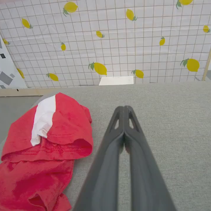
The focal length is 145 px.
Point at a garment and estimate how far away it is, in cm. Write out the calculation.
Pixel: (45, 146)
Opposite edges: (4, 145), (72, 170)
Size in pixels = √((72 − 4)² + (170 − 145)²) = 72 px
Real size ≈ 12.0 cm
Distance from the camera = focal length × real size / size in pixels = 145 × 12.0 / 72 = 24.2 cm
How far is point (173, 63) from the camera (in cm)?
91.9
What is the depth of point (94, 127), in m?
0.32
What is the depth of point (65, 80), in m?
1.06
